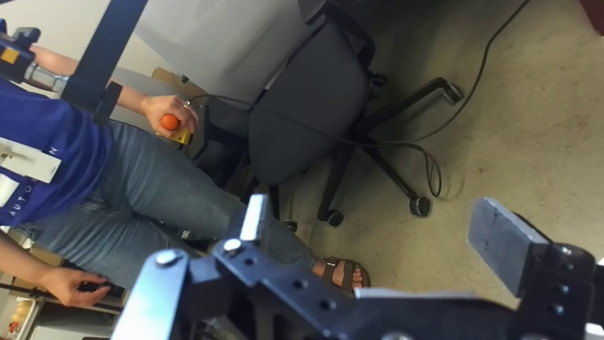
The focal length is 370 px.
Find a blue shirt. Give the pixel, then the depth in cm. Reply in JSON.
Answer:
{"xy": [51, 121], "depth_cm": 72.8}

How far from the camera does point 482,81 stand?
140.5 cm

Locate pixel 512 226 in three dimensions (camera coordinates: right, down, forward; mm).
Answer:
(75, 20, 133)

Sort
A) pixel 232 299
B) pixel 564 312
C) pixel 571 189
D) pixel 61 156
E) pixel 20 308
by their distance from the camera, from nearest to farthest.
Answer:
pixel 564 312 < pixel 232 299 < pixel 61 156 < pixel 571 189 < pixel 20 308

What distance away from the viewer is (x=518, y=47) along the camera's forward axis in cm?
133.3

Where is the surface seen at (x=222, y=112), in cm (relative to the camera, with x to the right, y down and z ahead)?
(-32.9, -23.7, 151.5)

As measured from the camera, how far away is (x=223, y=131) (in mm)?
1494

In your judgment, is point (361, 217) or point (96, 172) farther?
point (361, 217)

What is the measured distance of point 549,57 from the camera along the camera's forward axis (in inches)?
48.37

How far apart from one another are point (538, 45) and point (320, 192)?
3.641 feet

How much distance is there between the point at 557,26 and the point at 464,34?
0.366 meters

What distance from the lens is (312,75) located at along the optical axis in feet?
4.300

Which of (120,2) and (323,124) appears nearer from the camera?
(120,2)

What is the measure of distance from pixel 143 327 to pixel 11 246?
3.073 feet

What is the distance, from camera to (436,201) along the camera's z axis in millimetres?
1359

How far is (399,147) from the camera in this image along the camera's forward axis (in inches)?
63.14

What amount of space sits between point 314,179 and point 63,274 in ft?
4.514

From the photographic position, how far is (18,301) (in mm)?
1310
